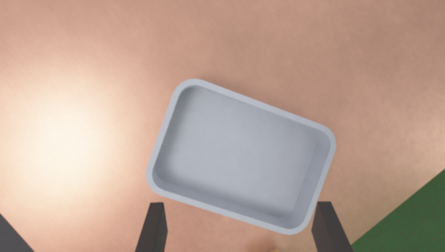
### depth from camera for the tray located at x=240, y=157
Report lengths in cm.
~41.3 centimetres

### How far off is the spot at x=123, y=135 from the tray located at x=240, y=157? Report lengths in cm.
~15.4 centimetres

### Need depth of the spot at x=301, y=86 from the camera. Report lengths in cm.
~42.1 centimetres

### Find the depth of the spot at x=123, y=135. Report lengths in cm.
~39.5 centimetres

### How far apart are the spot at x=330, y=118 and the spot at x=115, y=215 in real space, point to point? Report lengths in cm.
~31.6 centimetres

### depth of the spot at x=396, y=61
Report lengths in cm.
~43.6 centimetres

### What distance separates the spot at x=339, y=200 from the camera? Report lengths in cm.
~43.8 centimetres

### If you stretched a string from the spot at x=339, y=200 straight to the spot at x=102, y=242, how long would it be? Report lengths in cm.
~32.5 centimetres

